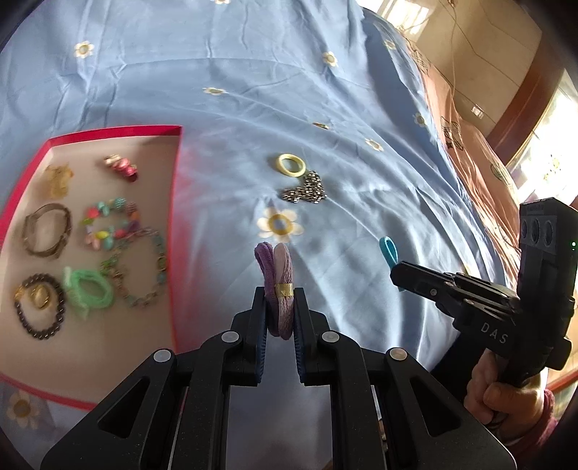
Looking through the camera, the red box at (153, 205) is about 19.0 centimeters away.
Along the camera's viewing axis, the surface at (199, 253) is 17.7 centimeters out.
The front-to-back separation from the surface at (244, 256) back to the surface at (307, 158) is 10.6 centimeters.
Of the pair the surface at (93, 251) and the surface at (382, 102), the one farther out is the surface at (382, 102).
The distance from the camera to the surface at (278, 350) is 14.2 centimeters.
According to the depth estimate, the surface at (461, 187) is 52.3 centimeters from the camera.
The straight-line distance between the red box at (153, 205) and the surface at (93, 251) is 7.6 centimeters.
